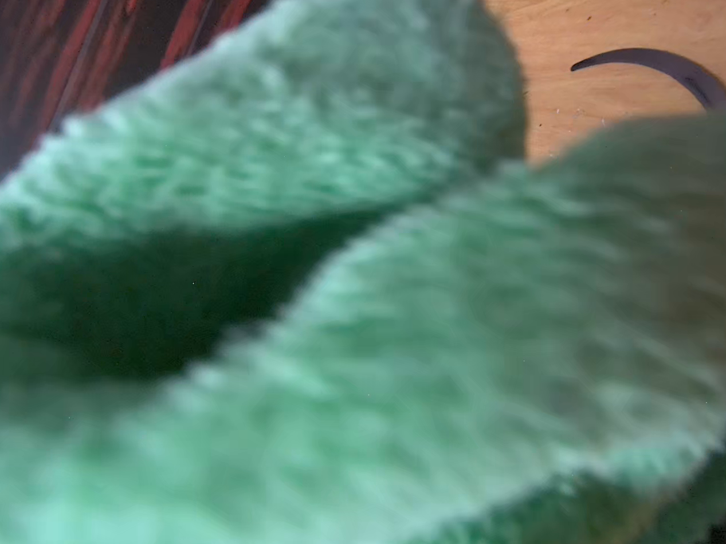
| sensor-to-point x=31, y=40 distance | 513 millimeters |
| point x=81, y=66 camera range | 549 millimeters |
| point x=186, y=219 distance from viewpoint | 51 millimeters |
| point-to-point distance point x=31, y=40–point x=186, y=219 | 676 millimeters |
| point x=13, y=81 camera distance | 519 millimeters |
